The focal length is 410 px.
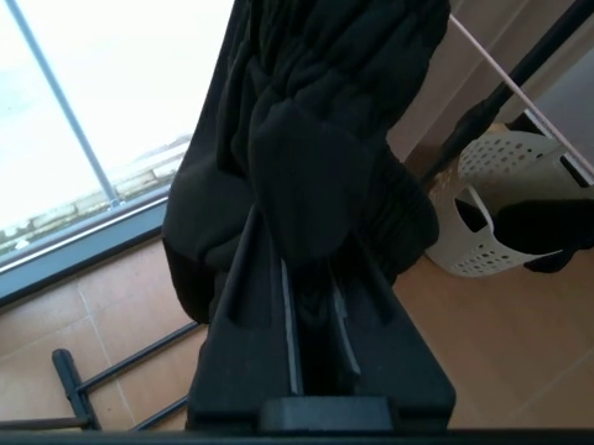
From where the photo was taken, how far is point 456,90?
842 millimetres

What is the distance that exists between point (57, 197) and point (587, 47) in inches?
62.50

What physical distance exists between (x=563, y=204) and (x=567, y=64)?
0.470 m

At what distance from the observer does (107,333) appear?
3.550 feet

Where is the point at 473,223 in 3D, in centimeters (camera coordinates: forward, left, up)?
(119.8, -50.5, -0.2)

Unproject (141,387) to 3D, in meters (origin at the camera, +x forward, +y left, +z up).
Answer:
(1.041, 0.414, -0.441)

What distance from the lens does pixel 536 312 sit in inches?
53.24

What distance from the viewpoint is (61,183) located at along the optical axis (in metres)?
1.046

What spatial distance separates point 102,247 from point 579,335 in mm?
1507

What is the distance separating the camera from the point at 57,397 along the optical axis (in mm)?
988

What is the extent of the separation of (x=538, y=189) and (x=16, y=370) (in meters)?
1.582

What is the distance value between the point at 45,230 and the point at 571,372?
1631mm

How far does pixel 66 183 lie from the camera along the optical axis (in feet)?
3.466

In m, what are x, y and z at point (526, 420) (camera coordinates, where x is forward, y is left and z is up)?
(1.192, -0.653, -0.568)

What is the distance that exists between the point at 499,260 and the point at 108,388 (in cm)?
110.4

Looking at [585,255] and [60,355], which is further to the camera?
[585,255]

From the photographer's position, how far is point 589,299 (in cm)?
140.1

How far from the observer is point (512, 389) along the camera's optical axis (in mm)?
1225

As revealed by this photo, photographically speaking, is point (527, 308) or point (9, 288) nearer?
point (9, 288)

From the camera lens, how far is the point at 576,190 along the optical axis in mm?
1198
